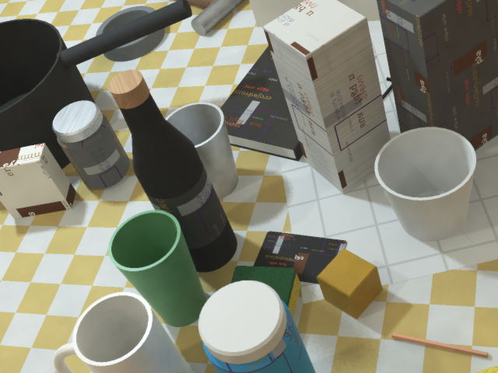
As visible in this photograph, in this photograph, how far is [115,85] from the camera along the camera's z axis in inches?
25.13

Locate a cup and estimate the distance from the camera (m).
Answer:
(164, 277), 0.677 m

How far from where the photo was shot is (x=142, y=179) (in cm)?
69.1

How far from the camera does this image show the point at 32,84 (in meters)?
1.072

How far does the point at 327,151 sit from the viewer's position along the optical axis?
76.4 centimetres

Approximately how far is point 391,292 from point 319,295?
0.219 ft

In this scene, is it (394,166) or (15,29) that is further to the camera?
(15,29)

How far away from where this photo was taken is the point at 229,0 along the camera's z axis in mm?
1066

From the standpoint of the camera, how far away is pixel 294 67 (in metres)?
0.709

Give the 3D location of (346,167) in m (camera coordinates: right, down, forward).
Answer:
(0.099, -0.019, 0.780)

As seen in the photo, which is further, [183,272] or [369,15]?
[369,15]

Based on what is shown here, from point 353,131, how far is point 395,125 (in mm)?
110

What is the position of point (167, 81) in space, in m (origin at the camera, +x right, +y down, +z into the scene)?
(-0.107, -0.138, 1.015)

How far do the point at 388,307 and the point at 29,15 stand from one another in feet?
2.675

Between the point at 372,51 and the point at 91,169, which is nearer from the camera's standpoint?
the point at 372,51

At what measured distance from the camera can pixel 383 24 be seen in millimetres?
704

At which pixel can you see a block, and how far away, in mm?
(350, 283), 679 mm

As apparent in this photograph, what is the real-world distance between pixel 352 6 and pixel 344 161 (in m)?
0.288

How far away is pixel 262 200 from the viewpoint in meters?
0.828
